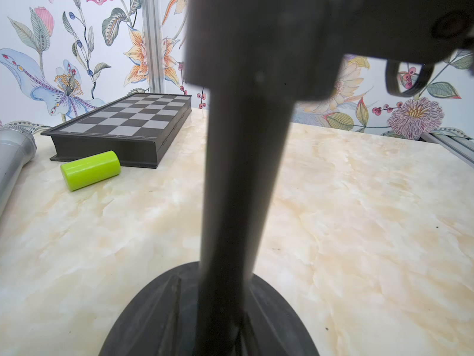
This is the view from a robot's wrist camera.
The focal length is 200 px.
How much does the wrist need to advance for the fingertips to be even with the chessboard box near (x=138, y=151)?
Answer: ~19.2 centimeters
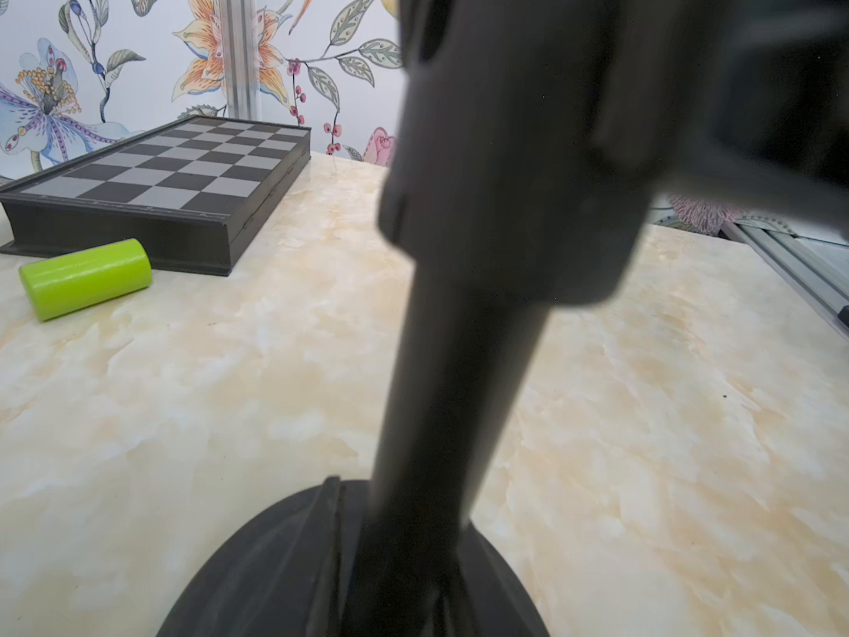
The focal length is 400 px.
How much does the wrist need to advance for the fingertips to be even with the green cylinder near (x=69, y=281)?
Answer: ~12.8 centimeters
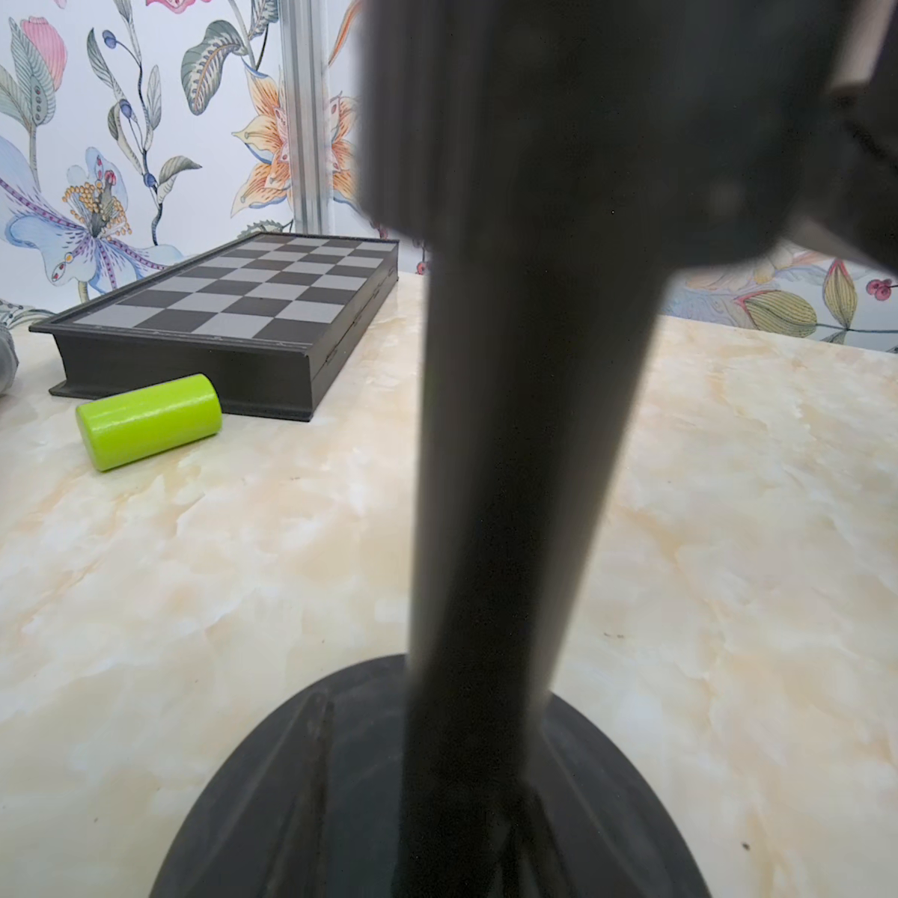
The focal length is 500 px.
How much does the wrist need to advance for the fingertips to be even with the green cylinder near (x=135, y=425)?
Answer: ~14.3 centimeters
